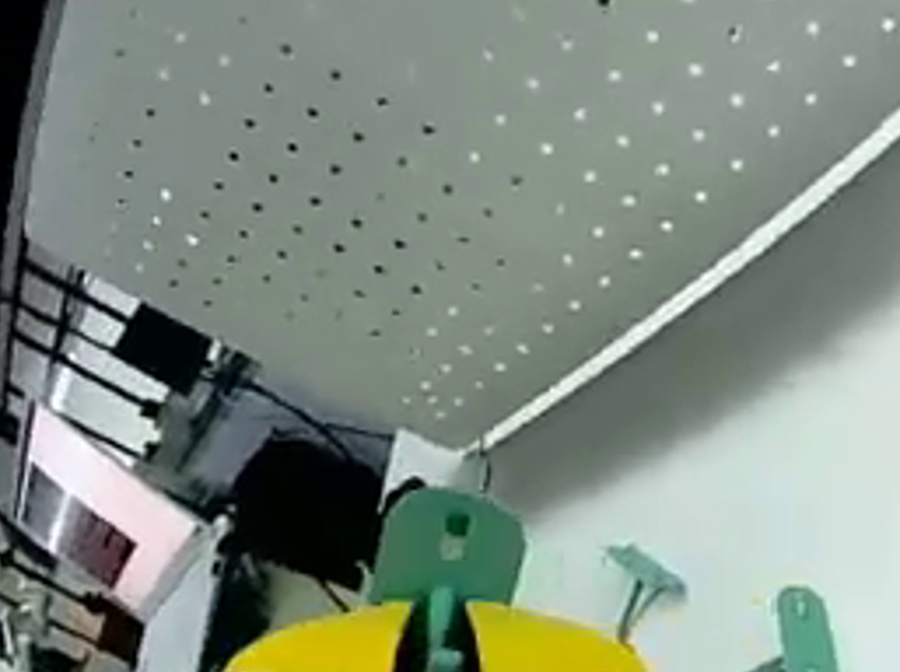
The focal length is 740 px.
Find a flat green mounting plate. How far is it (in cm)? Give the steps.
Location: (446, 547)
Endpoints: (379, 544), (527, 544)
Size in pixels = 527 − 379 = 148 px
Physical size ≈ 2.6 cm
Distance = focal length × physical size ÷ size in pixels = 740 × 2.6 ÷ 148 = 13.0 cm
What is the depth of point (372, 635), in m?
0.092
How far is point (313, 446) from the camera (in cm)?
257.8
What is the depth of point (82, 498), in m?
0.753
